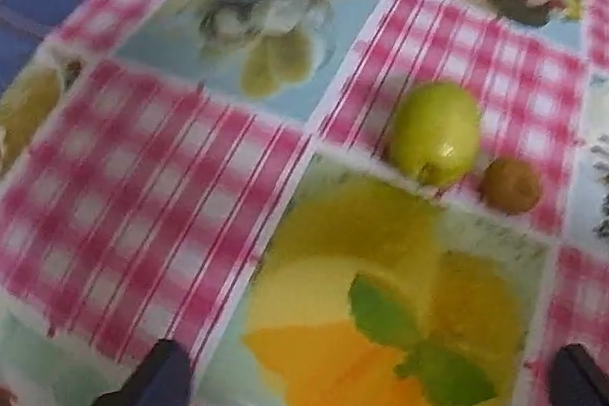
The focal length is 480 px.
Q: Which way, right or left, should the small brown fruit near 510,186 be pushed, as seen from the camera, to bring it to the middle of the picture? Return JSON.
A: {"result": "left"}
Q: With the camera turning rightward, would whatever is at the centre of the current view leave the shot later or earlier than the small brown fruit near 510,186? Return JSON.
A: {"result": "earlier"}
